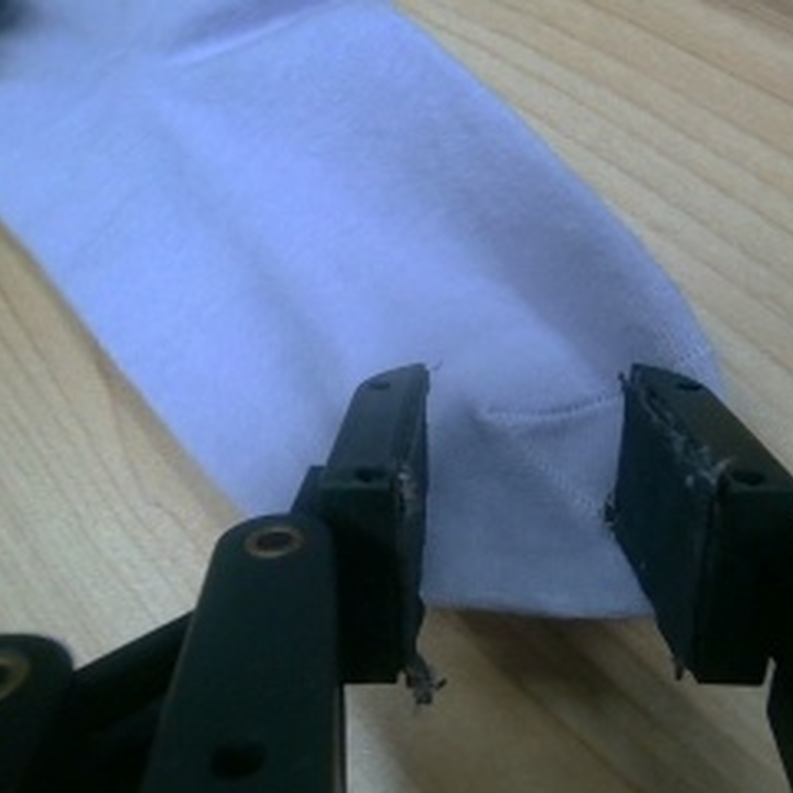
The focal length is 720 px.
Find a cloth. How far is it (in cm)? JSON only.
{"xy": [302, 223], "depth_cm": 11.6}
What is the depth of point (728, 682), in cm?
7.5
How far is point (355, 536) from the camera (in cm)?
7.2
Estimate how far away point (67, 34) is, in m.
0.15
